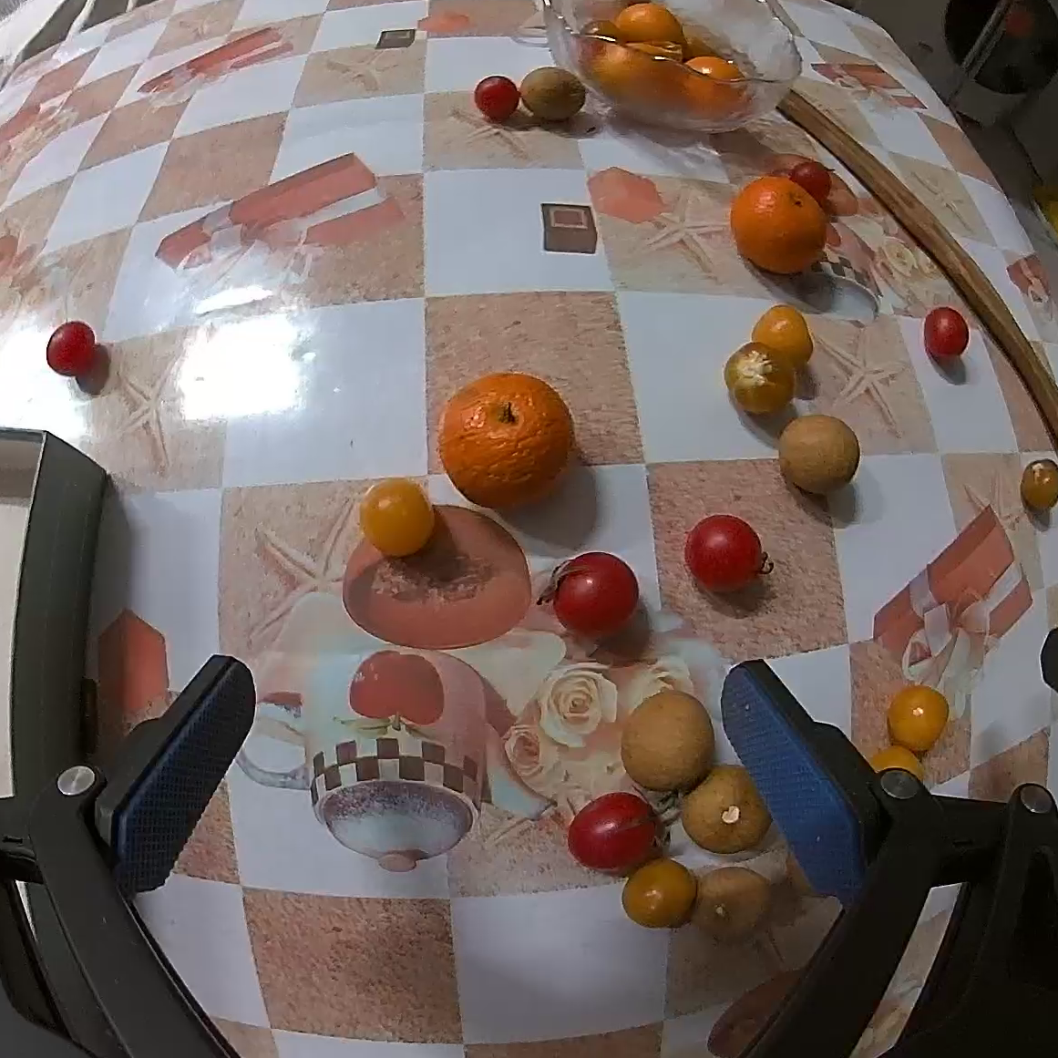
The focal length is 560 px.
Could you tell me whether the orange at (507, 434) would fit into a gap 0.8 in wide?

No.

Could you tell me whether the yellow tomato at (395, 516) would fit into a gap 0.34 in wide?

No.

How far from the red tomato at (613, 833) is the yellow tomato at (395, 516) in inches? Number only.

4.0

